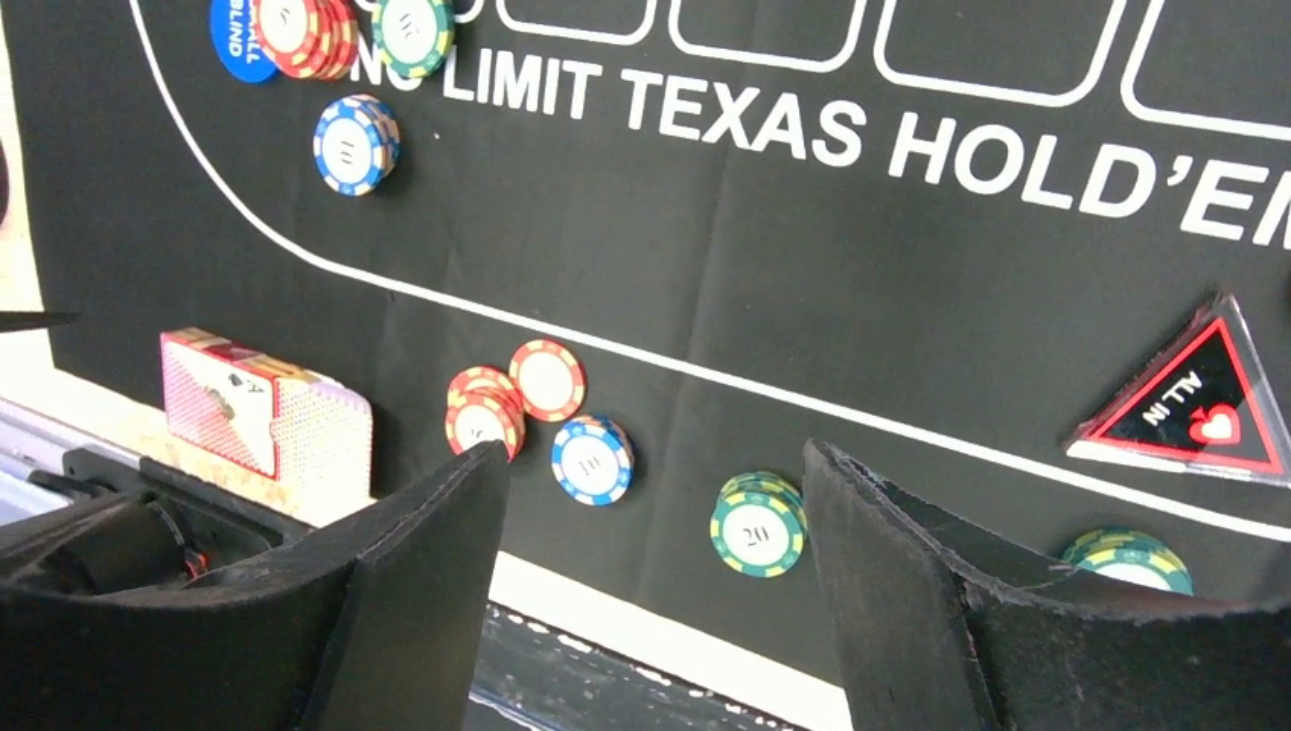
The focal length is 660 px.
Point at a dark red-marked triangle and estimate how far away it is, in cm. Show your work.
Pixel: (1189, 419)
Endpoints: (1178, 471), (1198, 311)
Apparent span = sqrt((1198 - 1178)^2 + (471 - 311)^2) = 161 px
True span: about 5.5 cm
Distance from the camera = focal length * true span / apparent span = 660 * 5.5 / 161 = 22.5 cm
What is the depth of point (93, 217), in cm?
40.5
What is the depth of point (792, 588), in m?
0.301
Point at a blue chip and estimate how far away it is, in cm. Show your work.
Pixel: (589, 453)
Endpoints: (553, 451), (631, 477)
Apparent span = sqrt((631 - 553)^2 + (477 - 451)^2) = 82 px
True span: about 3.9 cm
Distance from the camera = focal length * true span / apparent span = 660 * 3.9 / 82 = 31.4 cm
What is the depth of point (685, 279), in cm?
28.0
